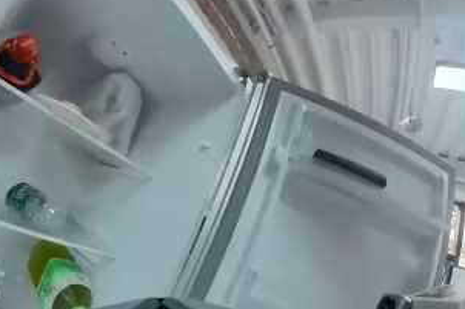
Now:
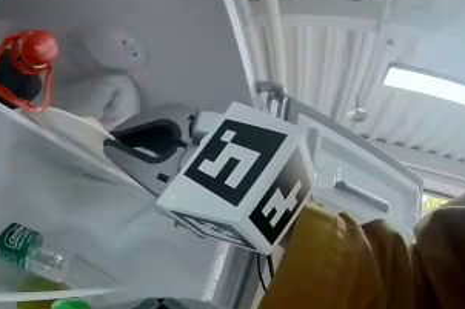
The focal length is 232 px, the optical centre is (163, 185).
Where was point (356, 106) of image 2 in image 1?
[410, 113]
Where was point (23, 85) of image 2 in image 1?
[23, 71]
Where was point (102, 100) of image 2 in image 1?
[105, 94]
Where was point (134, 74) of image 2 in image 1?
[132, 72]
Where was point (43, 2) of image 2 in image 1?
[56, 20]
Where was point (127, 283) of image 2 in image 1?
[116, 253]
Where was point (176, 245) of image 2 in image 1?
[159, 218]
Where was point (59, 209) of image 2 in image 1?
[78, 192]
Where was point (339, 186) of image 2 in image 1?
[318, 156]
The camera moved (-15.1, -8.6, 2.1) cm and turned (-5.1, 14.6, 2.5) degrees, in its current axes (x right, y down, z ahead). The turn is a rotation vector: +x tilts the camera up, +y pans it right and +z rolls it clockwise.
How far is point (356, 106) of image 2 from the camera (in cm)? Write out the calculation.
Match in image 1: (410, 113)
Lens distortion: too large to triangulate
Depth ≈ 193.8 cm
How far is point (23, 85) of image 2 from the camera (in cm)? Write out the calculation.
Match in image 1: (23, 71)
Lens distortion: too large to triangulate
Depth ≈ 18.0 cm
